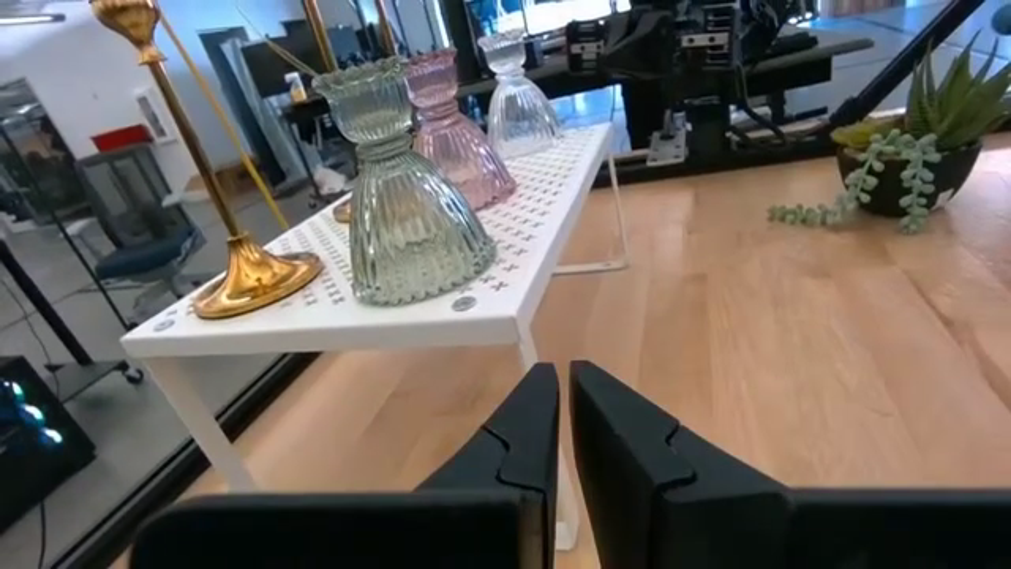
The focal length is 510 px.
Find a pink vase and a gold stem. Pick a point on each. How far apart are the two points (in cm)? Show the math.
Pink vase: pixel (451, 143), depth ≈ 30.5 cm
Gold stem: pixel (155, 65), depth ≈ 22.3 cm
Gap across the image ≈ 12.2 cm
Depth gap = 30.5 − 22.3 = 8.2 cm
Total distance = √(gap across the image² + depth gap²) = √(12.2² + 8.2²) = 14.7 cm
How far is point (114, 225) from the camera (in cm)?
316.7
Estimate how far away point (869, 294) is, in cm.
36.3
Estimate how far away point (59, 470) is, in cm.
187.6
